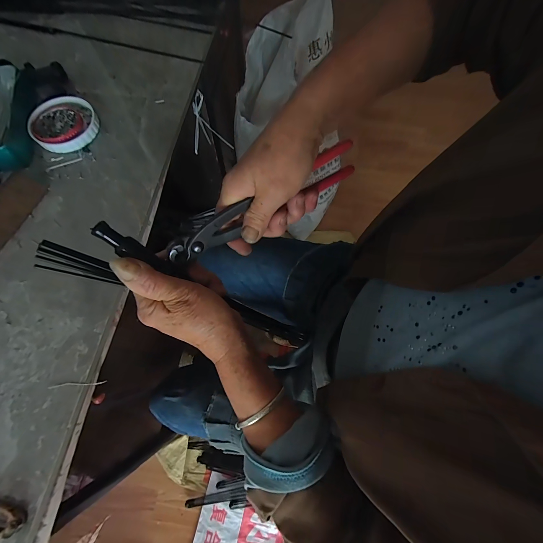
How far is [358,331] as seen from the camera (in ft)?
1.040

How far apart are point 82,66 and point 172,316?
50.2 centimetres

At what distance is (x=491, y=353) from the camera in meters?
0.159

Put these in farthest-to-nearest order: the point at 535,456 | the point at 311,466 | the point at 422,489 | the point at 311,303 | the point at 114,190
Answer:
1. the point at 311,303
2. the point at 114,190
3. the point at 311,466
4. the point at 422,489
5. the point at 535,456

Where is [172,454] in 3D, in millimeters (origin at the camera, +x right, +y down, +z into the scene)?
(-333, 619, 915)

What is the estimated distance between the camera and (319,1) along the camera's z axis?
770 millimetres

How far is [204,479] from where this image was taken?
0.916 metres

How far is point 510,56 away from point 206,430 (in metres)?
0.584

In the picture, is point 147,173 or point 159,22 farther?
point 159,22

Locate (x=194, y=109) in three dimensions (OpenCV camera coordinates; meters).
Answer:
(-0.194, -0.409, 0.682)

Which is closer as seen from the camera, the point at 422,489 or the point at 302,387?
the point at 422,489

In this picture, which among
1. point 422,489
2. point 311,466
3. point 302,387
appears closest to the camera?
point 422,489

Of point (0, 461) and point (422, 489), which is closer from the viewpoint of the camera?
point (422, 489)

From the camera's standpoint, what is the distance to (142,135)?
0.401 metres

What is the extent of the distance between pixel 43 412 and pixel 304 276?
0.394m

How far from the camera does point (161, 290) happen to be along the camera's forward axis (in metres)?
0.223

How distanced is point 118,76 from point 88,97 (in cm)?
6.1

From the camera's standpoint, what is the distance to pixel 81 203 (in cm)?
36.2

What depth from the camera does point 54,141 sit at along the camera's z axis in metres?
0.383

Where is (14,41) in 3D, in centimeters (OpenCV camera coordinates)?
(-45.1, -40.4, 47.5)

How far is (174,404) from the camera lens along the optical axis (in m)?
0.492

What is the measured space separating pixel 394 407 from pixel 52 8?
0.824 m

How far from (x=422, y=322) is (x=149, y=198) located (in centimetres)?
35.2
